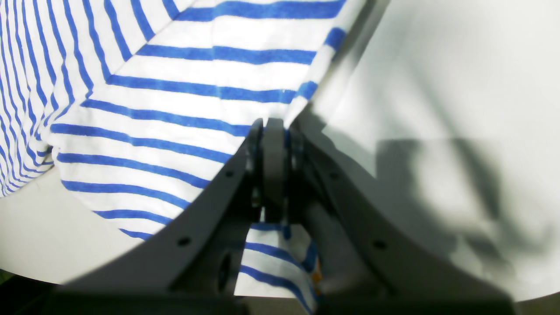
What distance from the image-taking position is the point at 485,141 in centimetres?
10.1

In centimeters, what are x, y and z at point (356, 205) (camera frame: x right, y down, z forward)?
(2.2, 1.4, 7.0)

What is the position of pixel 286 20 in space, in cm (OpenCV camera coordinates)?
(0.3, -6.5, 11.2)

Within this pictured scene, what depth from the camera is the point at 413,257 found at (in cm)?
5.4

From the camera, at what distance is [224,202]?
69mm

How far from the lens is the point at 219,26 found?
0.12 meters

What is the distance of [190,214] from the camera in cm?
6.5

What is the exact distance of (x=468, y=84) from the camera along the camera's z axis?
9.8 cm

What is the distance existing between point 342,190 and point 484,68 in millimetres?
79

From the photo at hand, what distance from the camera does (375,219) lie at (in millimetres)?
65

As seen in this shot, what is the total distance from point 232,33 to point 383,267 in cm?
12.1

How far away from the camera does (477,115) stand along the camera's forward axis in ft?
0.33

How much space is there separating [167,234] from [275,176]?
4.1 cm

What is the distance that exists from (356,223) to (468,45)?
0.09 meters

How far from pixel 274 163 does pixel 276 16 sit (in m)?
0.07

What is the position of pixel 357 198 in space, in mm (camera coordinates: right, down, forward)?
(23, 12, 72)

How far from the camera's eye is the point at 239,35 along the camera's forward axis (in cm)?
12.0

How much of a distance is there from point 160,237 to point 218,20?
113 millimetres
